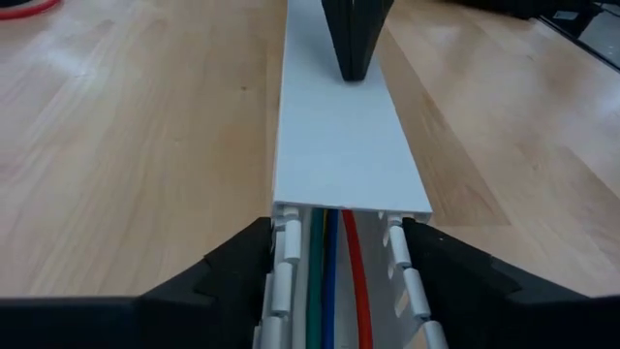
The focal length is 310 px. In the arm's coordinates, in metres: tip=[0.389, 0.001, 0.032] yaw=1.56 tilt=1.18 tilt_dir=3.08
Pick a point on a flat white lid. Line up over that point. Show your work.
Flat white lid: pixel (345, 145)
Spot straight below the gripper: (341, 232)
Error right in the picture ≈ 0.000 m
Error up in the picture ≈ 0.028 m
Picture right, in the arm's axes = (cos(yaw), sin(yaw)) = (cos(1.56), sin(1.56)) = (0.011, 1.000)
Picture up, in the arm's axes = (-sin(yaw), cos(yaw)) = (-1.000, 0.011)
Move = error right × picture right + error up × picture up = 0.000 × (0.011, 1.000) + 0.028 × (-1.000, 0.011) = (-0.028, 0.000) m
New position = tip + move = (0.389, 0.001) + (-0.028, 0.000) = (0.361, 0.001) m
Distance to move = √((-0.028)² + 0.000²) = 0.028 m
Lined up to begin with (within 0.02 m)? 0.028 ≥ 0.02, so no
